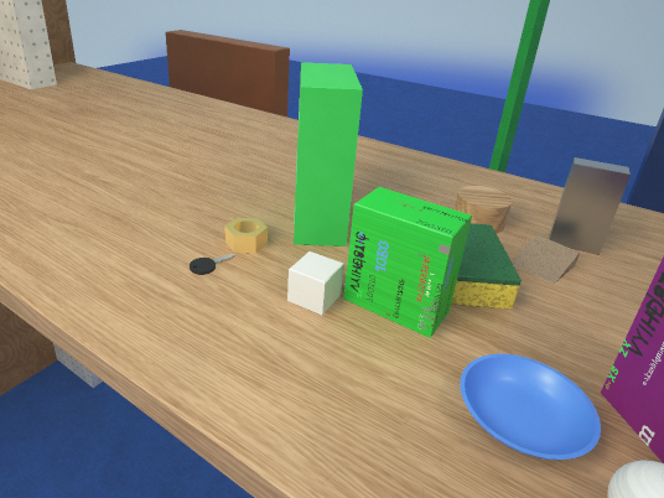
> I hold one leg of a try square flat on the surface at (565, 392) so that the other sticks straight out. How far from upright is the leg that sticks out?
50 deg
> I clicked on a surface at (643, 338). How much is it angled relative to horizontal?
90 deg
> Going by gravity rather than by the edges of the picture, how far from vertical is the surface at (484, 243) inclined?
90 deg
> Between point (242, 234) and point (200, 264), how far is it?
0.052 m
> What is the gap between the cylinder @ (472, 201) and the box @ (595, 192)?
0.047 m
